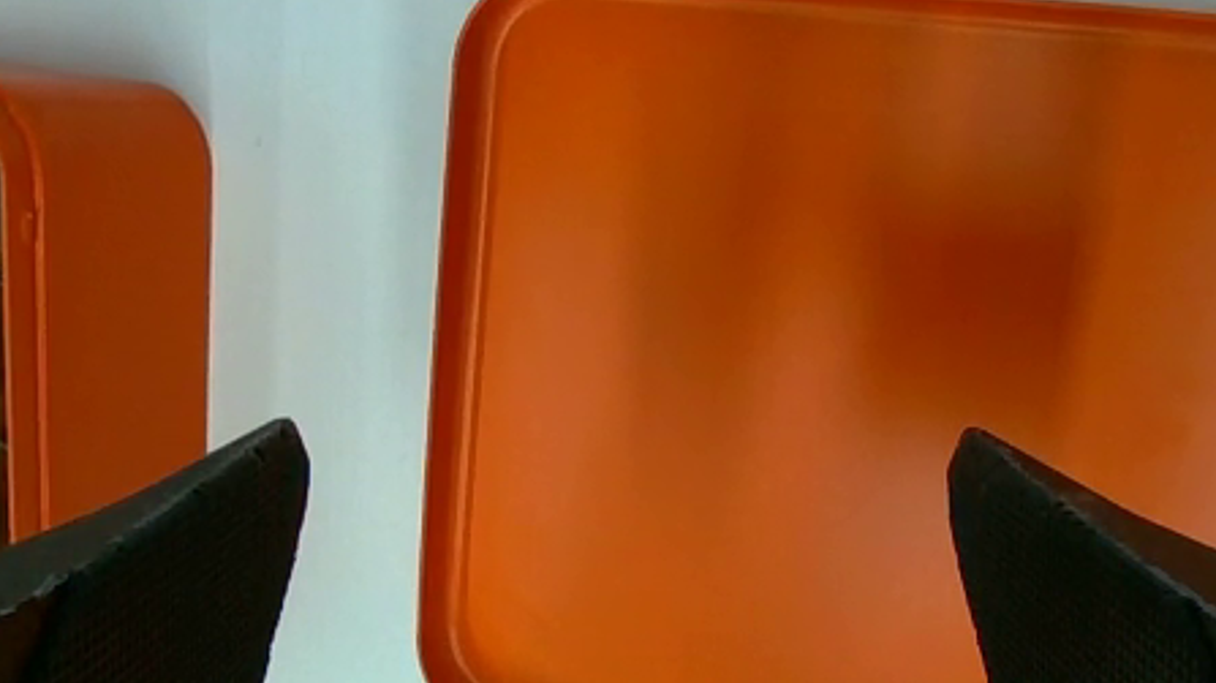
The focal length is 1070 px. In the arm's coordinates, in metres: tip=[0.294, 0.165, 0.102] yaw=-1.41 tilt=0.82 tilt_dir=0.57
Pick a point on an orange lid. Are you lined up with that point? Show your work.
Orange lid: at (782, 235)
Going straight down, the gripper lands at: (788, 360)
Error right in the image ≈ -0.002 m
Error up in the image ≈ 0.027 m
Image right, in the arm's axes = (cos(yaw), sin(yaw)) = (cos(-1.41), sin(-1.41)) = (0.160, -0.987)
Image up, in the arm's axes = (-sin(yaw), cos(yaw)) = (0.987, 0.160)
Move = error right · image right + error up · image up = -0.002 · (0.160, -0.987) + 0.027 · (0.987, 0.160) = (0.026, 0.006) m
New position = tip + move = (0.294, 0.165) + (0.026, 0.006) = (0.320, 0.171) m
Length of the move = √(0.026² + 0.006²) = 0.027 m
Lined up (within 0.02 m)? 0.027 ≥ 0.02, so no
